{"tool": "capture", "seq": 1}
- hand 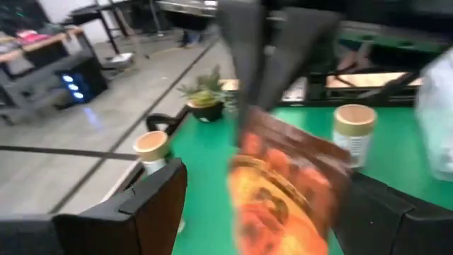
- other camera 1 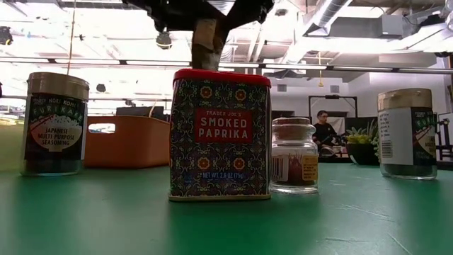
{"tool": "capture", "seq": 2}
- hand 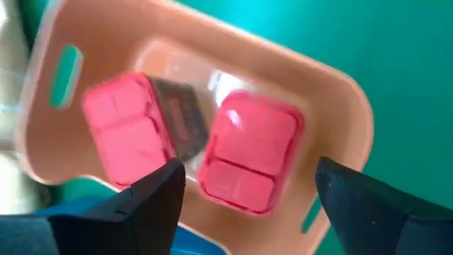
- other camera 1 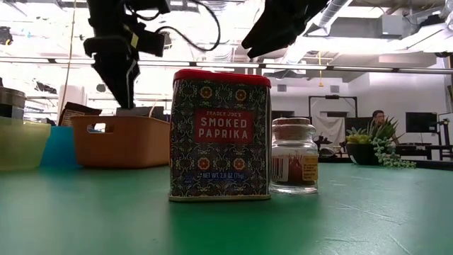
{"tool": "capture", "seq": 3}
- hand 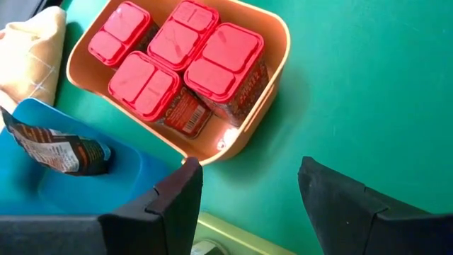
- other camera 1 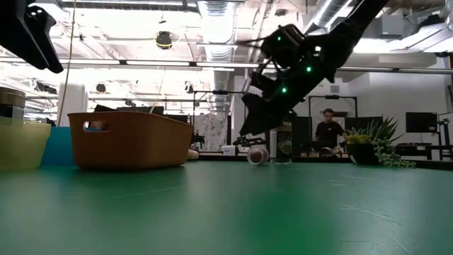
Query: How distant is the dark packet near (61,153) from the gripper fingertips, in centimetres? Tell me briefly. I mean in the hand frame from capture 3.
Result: Distance is 22.2 cm.
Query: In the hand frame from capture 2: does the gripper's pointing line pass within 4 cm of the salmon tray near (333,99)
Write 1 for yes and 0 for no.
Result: 0
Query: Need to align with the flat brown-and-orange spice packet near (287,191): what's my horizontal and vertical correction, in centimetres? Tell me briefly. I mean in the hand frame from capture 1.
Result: Just 1.7 cm to the right and 0.7 cm down.
